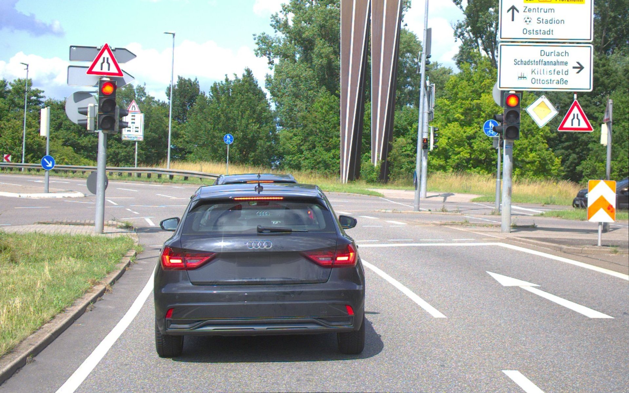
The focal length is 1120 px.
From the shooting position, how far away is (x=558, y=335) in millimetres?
10591

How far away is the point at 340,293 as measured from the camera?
8.75m

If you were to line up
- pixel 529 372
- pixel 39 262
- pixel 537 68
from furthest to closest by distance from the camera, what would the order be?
1. pixel 537 68
2. pixel 39 262
3. pixel 529 372

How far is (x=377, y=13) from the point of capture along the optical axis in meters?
67.6

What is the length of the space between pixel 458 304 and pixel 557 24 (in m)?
15.1

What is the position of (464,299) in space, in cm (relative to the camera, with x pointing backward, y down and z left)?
(-1322, 125, -179)

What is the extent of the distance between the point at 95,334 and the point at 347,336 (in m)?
2.85

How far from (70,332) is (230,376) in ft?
8.73

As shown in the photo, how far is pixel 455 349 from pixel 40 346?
11.5 feet

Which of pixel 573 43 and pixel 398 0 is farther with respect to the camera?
pixel 398 0

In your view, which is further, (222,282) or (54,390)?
(222,282)

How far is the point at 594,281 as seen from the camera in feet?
51.1

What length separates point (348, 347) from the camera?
29.1ft

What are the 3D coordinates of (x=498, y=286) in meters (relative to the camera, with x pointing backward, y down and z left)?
(-14.83, 1.23, -2.46)

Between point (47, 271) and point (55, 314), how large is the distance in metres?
3.59

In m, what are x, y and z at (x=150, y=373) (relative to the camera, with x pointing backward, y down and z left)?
(-8.69, 1.39, 1.25)

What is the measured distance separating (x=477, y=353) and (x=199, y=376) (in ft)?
7.95

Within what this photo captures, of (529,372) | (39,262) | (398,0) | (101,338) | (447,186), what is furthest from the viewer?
(398,0)

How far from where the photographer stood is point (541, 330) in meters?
10.9

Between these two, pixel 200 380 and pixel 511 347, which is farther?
pixel 511 347

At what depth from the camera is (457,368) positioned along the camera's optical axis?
344 inches

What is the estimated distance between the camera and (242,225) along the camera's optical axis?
34.3 feet

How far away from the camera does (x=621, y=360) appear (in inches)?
364
